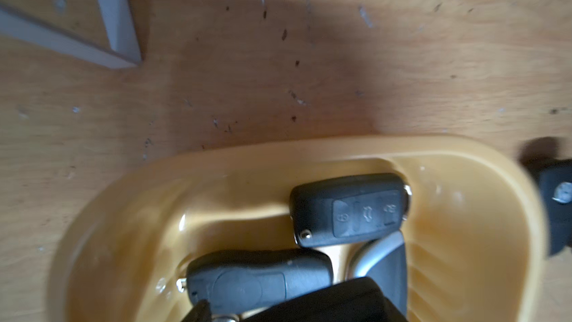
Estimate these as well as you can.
Suppose a pointer is wrongly resting on the fob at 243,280 instead of the black car key at 354,208. To fix it, should it slide right or left in the picture? Answer: right
Which edge of the image, right or left, should be trimmed inward to remove the black car key at 354,208 while keeping the fob? Answer: right
